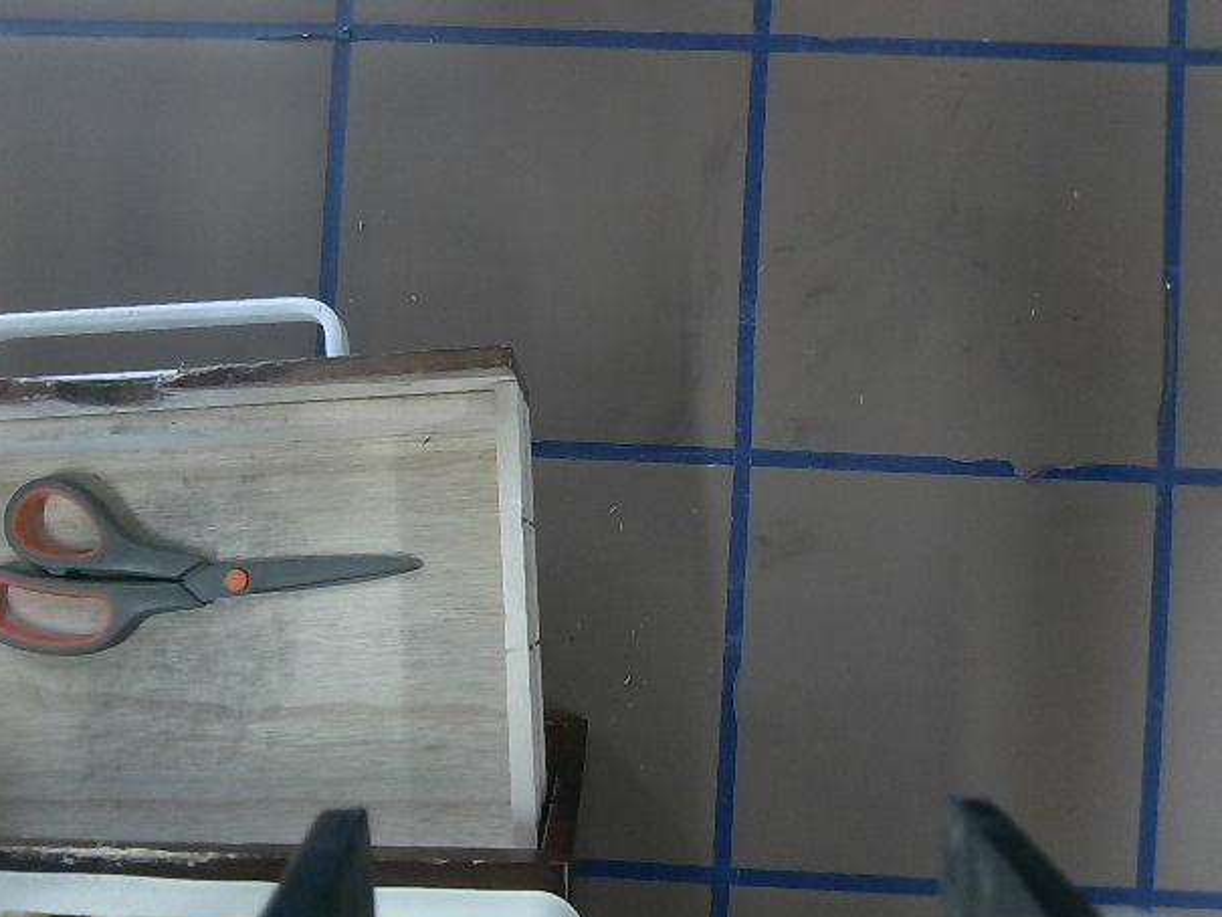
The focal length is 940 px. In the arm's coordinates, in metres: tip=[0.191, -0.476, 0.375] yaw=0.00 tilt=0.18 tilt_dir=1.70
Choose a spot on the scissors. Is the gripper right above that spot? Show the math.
Scissors: at (106, 580)
Where the gripper would land: (624, 638)
Offset right in the picture ≈ -0.234 m
Offset up in the picture ≈ 0.041 m
Picture right, in the arm's axes = (cos(yaw), sin(yaw)) = (cos(0.00), sin(0.00)) = (1.000, 0.000)
Picture up, in the arm's axes = (-sin(yaw), cos(yaw)) = (0.000, 1.000)
Move = offset right × picture right + offset up × picture up = -0.234 × (1.000, 0.000) + 0.041 × (0.000, 1.000) = (-0.234, 0.041) m
New position = tip + move = (0.191, -0.476) + (-0.234, 0.041) = (-0.043, -0.435) m
Distance to move = √((-0.234)² + 0.041²) = 0.238 m
Lined up (within 0.02 m)? 0.238 ≥ 0.02, so no
